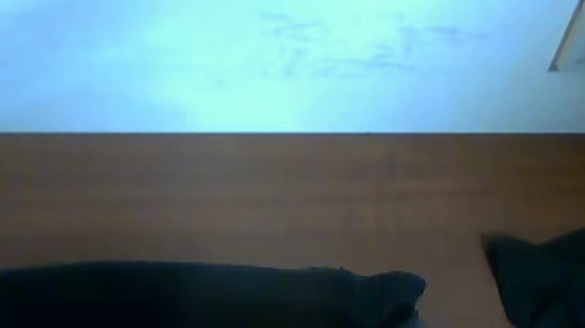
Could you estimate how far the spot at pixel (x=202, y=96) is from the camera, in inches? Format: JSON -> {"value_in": 28.5}
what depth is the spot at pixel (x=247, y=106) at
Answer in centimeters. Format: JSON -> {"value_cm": 74.1}
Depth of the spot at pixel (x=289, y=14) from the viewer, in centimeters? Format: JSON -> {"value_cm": 61.1}
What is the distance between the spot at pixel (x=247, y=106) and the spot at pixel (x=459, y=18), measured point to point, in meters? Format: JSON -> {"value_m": 0.293}
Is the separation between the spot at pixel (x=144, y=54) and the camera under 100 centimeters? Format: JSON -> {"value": true}
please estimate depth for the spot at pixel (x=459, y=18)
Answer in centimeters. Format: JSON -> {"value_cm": 60.7}
